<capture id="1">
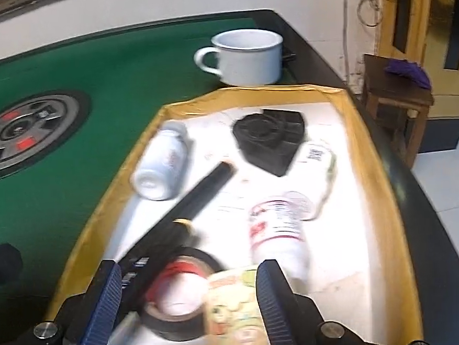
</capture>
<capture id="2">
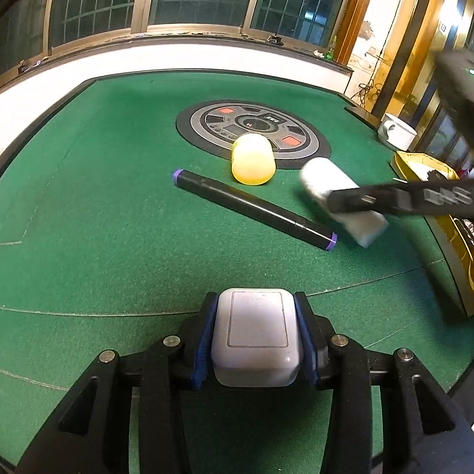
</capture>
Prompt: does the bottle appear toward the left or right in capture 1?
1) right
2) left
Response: 2

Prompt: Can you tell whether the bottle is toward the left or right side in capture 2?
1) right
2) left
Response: 1

